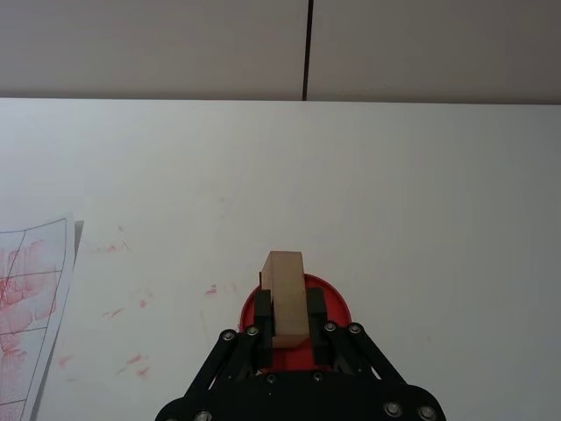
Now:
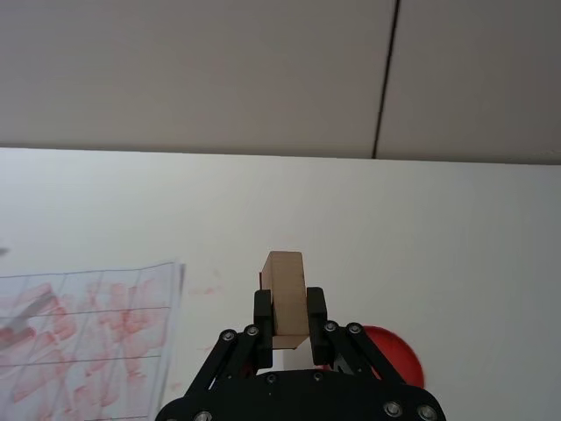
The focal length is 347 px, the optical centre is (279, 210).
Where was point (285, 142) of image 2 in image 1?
[204, 83]
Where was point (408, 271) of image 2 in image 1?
[337, 215]
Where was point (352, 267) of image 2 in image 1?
[277, 215]
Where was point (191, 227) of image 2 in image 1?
[91, 179]
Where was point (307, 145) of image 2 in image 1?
[229, 86]
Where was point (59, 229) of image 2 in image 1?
out of view
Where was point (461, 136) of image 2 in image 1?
[392, 73]
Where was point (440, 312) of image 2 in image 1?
[369, 256]
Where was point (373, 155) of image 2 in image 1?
[304, 97]
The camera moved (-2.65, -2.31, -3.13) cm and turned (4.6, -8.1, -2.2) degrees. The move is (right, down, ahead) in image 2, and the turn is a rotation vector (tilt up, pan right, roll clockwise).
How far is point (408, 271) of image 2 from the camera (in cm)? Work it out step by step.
In image 1: (337, 215)
Lens distortion: small
Corrected for the turn = (337, 215) rotated by (-4.6, 8.1, 2.2) degrees = (389, 247)
Disparity in y = 247 - 271 = -24 px
Pixels from centre = 247 - 210 = 37 px
Depth = (focal length · move down - pixels from centre · move ahead) / disparity = (347 · (-2.31) - 37 · (-3.13)) / (-24) = (-801.57 - (-115.81)) / (-24) = -685.76 / (-24) = 28.6 cm
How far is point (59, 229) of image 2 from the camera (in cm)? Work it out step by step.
In image 1: out of view, so can't triangulate
Depth ≈ 33.3 cm
